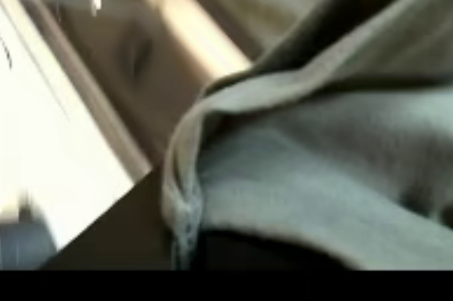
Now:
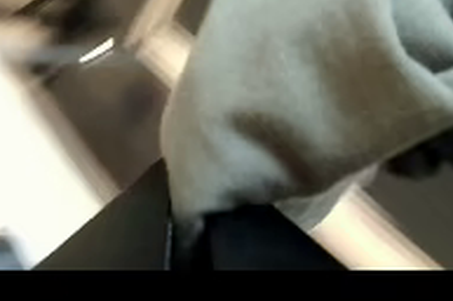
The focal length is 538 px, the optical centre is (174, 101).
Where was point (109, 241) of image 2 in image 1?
on the gripper
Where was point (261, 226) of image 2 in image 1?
on the gripper
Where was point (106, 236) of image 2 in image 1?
on the gripper
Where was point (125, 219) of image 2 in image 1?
on the gripper
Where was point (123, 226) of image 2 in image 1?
on the gripper
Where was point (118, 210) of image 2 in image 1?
on the gripper
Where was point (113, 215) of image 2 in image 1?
on the gripper
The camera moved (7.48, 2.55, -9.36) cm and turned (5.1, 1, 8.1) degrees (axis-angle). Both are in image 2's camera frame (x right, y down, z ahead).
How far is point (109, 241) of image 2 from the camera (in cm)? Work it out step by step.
In image 1: it moves with the camera, so can't triangulate
Depth ≈ 10.9 cm
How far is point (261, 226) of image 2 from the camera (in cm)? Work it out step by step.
In image 1: it moves with the camera, so can't triangulate
Depth ≈ 11.3 cm
